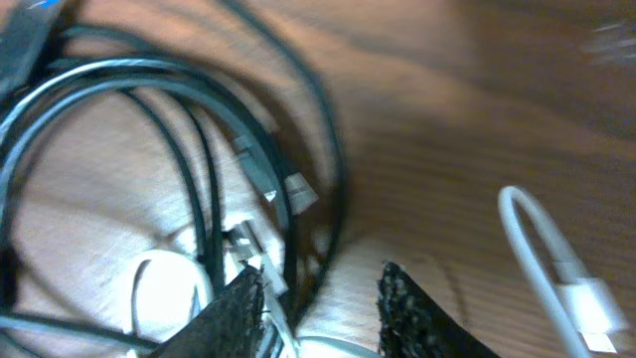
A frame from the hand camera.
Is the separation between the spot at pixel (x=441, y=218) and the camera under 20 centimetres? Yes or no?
Yes
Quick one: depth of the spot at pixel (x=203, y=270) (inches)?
5.0
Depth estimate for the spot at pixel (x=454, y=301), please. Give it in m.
0.124
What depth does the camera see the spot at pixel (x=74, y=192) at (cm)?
13.1
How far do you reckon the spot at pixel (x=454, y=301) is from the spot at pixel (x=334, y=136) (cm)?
7.9
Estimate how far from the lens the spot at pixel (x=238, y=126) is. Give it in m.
0.121
